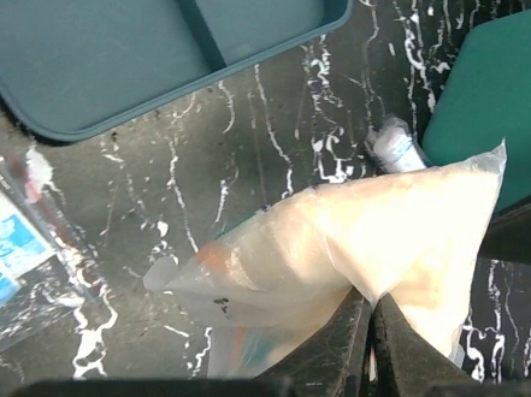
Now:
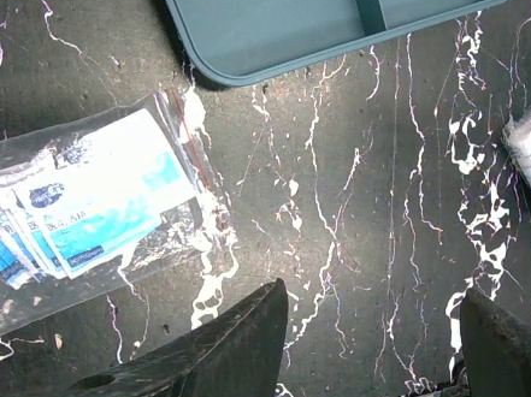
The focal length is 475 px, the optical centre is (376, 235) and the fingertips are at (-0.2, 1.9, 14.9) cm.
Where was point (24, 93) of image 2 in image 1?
out of view
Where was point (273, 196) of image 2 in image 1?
[143, 240]
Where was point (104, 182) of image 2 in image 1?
out of view
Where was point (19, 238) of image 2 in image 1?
out of view
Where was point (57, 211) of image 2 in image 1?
out of view
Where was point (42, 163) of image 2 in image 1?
out of view
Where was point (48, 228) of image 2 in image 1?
out of view
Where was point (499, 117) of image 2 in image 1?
[360, 130]
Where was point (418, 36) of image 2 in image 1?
[266, 66]
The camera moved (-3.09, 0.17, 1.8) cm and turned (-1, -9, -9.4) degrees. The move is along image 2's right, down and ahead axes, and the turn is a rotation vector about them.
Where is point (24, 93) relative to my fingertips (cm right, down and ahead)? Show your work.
Match in image 1: out of view, so can't triangulate
Depth by eye ≈ 21.0 cm
Right of the camera ≈ -15.8 cm
Down from the camera ≈ -6.4 cm
Offset = (right, down, depth) − fingertips = (-15.8, -6.4, 21.0) − (-0.2, 1.9, 14.9) = (-15.6, -8.3, 6.1) cm
Would the fingertips close on that exact spot? no
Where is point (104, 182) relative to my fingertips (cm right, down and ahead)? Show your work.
Match in image 1: out of view, so can't triangulate
Depth by eye ≈ 22.2 cm
Right of the camera ≈ -12.9 cm
Down from the camera ≈ -2.5 cm
Offset = (right, down, depth) − fingertips = (-12.9, -2.5, 22.2) − (-0.2, 1.9, 14.9) = (-12.7, -4.4, 7.3) cm
Would the fingertips close on that exact spot? no
